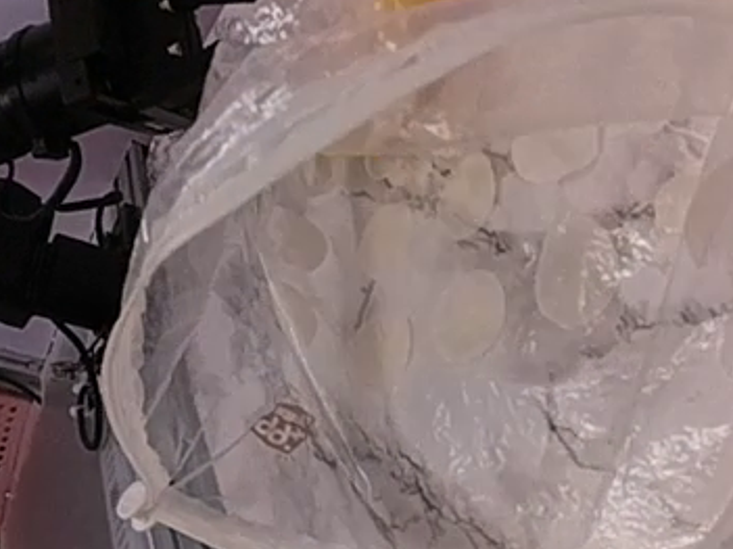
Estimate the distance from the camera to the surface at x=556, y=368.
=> Approx. 7.1 inches.
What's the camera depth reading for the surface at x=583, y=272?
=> Approx. 7.1 inches.
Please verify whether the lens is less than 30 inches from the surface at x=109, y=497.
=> Yes.
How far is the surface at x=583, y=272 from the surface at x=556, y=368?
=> Approx. 1.0 inches.
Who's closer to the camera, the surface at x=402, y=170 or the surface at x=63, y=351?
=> The surface at x=402, y=170.
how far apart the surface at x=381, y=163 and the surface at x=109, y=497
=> Approx. 12.7 inches.
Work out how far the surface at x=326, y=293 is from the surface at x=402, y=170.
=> Approx. 2.1 inches.
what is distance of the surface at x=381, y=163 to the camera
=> Approx. 10.0 inches.
